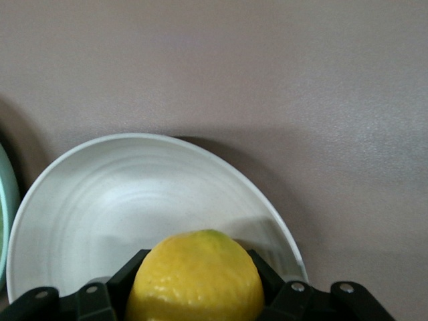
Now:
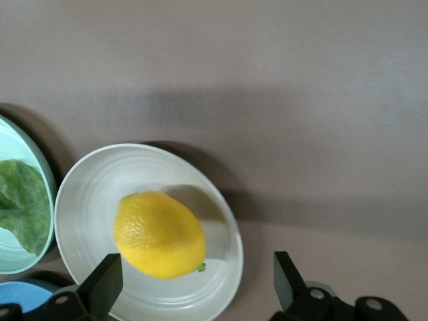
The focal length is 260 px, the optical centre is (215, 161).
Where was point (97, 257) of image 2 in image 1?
hidden
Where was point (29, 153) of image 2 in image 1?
out of view
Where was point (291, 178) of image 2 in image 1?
[372, 190]
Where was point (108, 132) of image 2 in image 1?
[100, 123]
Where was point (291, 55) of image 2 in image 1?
[376, 11]
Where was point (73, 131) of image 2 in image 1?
[52, 122]
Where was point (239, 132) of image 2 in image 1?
[294, 121]
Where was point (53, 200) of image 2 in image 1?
[11, 220]
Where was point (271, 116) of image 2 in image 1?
[343, 98]
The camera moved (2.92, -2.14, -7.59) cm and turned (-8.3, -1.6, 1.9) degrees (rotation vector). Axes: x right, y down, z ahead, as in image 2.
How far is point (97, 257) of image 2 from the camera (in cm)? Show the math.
Match in image 1: hidden, so can't triangulate
Depth by eye ≈ 28.4 cm
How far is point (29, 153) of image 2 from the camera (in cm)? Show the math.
Match in image 1: out of view, so can't triangulate
Depth by eye ≈ 28.4 cm
